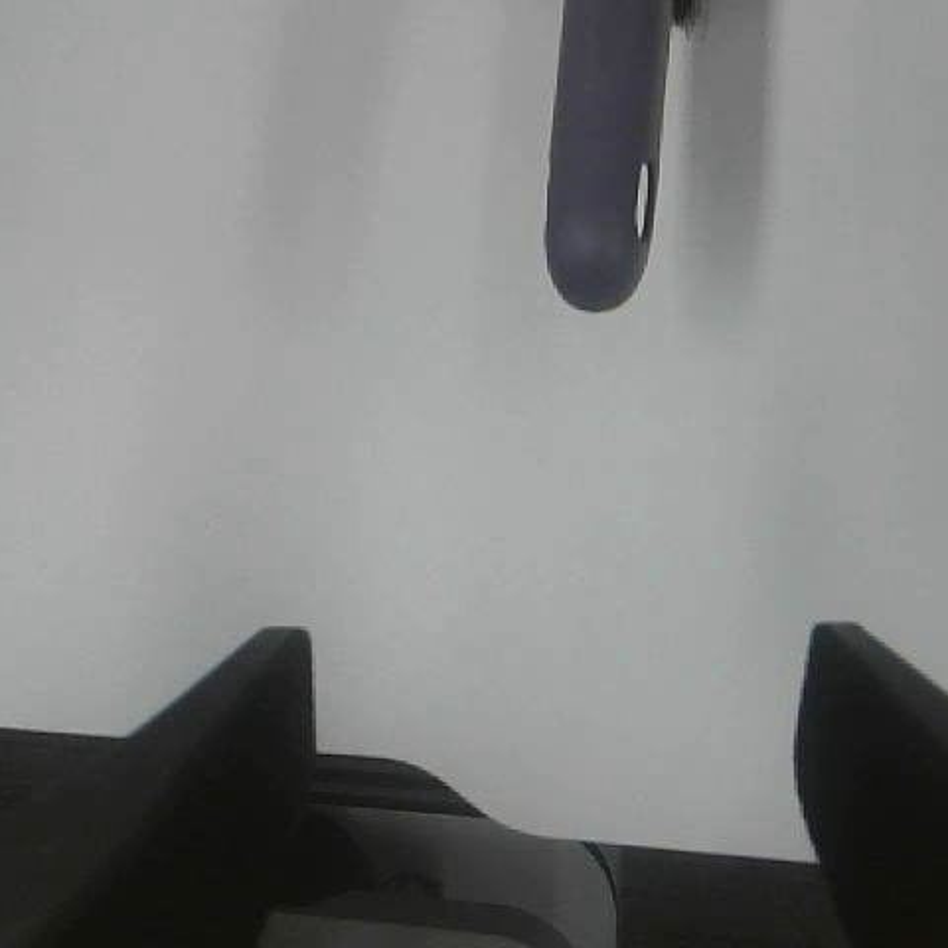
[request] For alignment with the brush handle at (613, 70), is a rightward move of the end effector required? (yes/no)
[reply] yes
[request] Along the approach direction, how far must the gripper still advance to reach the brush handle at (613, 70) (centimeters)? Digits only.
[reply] 17.7
